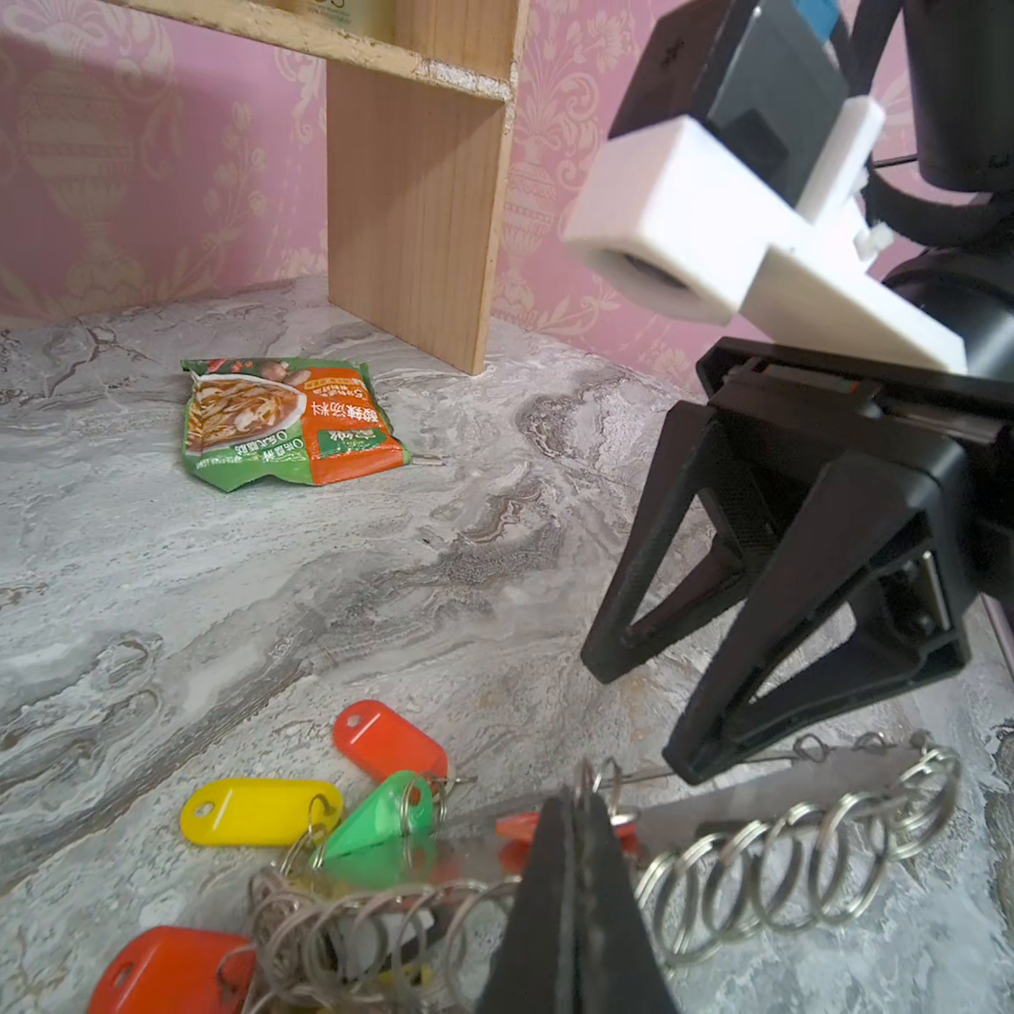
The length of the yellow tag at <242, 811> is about 0.050 m.
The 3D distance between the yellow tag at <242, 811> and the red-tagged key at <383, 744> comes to 0.047 m.
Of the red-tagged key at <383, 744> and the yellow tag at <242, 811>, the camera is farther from the red-tagged key.
